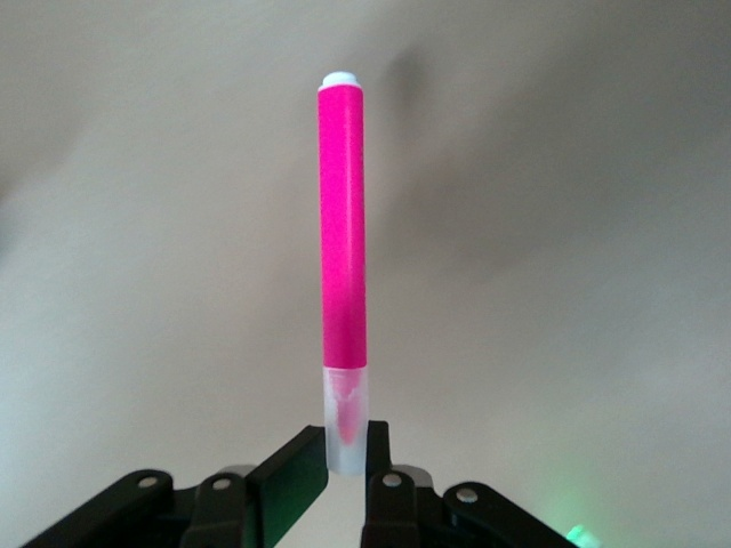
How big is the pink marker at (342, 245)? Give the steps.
True size ≈ 12.8 cm
Edges: (339, 72), (346, 474)
Size in the image = √((346 − 339)² + (474 − 72)²) = 402 px
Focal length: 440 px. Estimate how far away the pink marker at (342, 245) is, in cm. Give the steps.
Distance = focal length × true size ÷ size in the image = 440 × 12.8 ÷ 402 = 14.0 cm
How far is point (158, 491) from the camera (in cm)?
10.6
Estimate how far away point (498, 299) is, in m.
0.256
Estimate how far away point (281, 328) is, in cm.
28.2
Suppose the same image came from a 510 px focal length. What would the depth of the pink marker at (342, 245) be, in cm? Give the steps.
Distance = focal length × true size ÷ size in the image = 510 × 12.8 ÷ 402 = 16.2 cm
